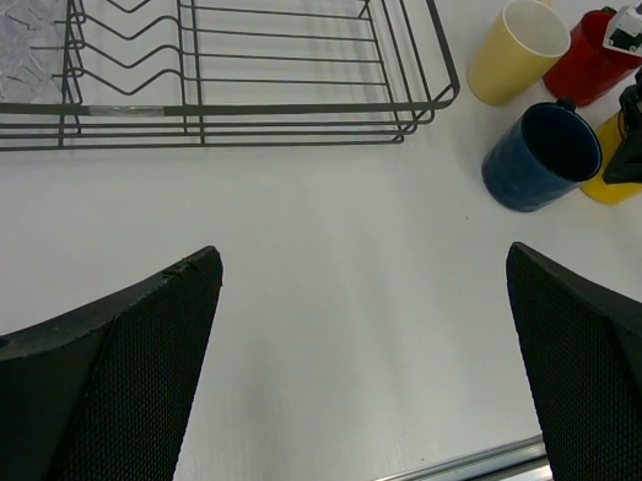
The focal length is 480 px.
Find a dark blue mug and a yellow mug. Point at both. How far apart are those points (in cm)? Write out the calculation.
Dark blue mug: at (553, 136), depth ≈ 50.3 cm
Yellow mug: at (507, 66), depth ≈ 50.5 cm
Offset across the image ≈ 8.7 cm
Depth offset = 50.5 − 50.3 = 0.2 cm
Total distance = √(offset across the image² + depth offset²) = √(8.7² + 0.2²) = 8.7 cm
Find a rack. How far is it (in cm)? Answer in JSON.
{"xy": [215, 33], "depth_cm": 49.3}
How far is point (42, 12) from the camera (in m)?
0.41
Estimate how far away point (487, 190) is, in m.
0.51
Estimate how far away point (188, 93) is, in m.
0.45
